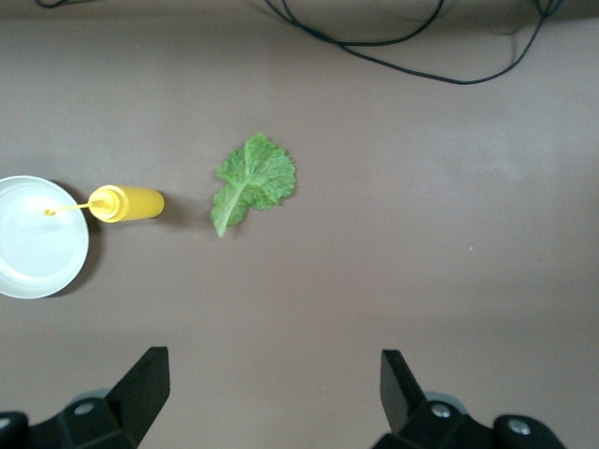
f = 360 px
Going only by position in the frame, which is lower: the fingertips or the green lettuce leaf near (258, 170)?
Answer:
the fingertips
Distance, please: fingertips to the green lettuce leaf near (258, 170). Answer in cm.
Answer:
44.8 centimeters
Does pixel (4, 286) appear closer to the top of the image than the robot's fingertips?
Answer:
yes
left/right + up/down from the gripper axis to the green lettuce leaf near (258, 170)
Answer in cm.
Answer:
left 5.4 centimeters; up 9.9 centimeters
